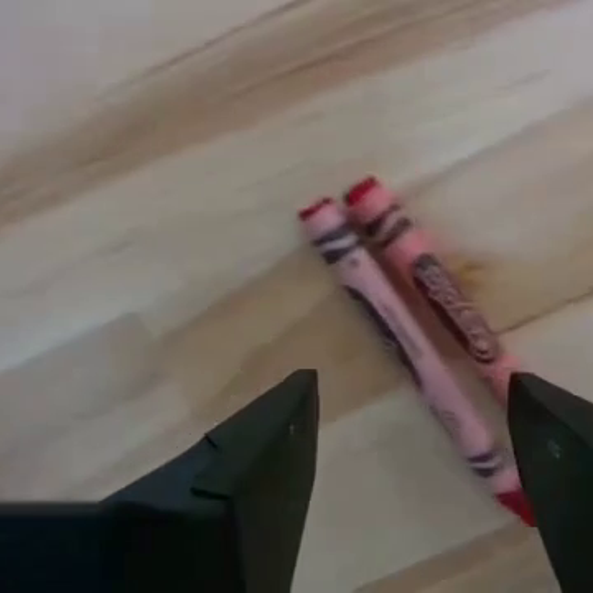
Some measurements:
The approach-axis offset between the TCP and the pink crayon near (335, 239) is 1.6 centimeters.
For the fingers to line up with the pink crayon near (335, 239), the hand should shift 1.7 centimeters left.
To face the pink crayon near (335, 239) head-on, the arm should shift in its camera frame up.
